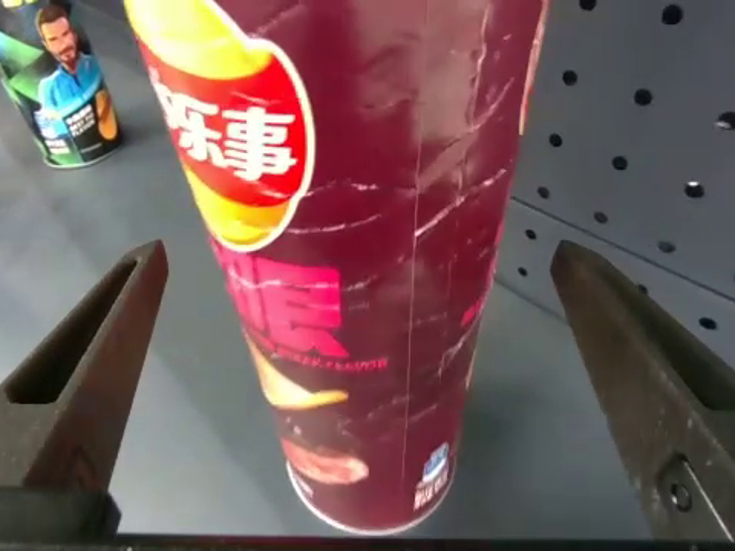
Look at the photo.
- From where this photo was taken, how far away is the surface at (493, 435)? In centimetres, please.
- 21.6 centimetres
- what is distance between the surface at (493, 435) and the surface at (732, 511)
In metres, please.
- 0.147 metres
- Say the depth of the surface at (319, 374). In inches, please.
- 4.4 inches
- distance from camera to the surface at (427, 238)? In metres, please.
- 0.087 metres
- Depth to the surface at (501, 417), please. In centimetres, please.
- 22.1 centimetres
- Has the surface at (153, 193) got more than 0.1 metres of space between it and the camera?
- yes
